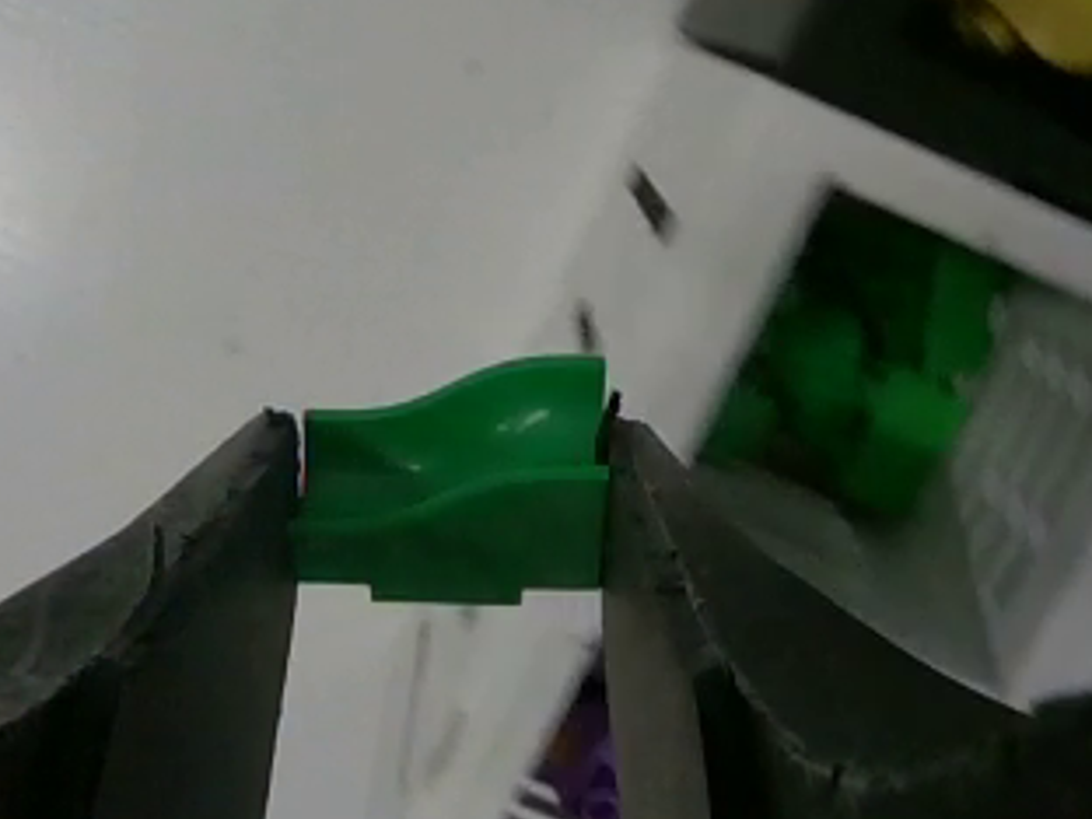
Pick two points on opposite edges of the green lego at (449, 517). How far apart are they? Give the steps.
Physical span ≈ 2.3 cm
Endpoints: (449, 386), (449, 603)
Apparent span = 603 − 386 = 217 px
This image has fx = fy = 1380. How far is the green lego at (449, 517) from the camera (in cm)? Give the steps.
Depth = focal length × physical span / apparent span = 1380 × 2.3 / 217 = 14.6 cm
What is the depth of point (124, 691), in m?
0.079
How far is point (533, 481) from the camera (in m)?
0.137
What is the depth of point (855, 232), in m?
0.336
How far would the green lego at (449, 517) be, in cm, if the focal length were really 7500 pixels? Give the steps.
Depth = focal length × physical span / apparent span = 7500 × 2.3 / 217 = 79.5 cm
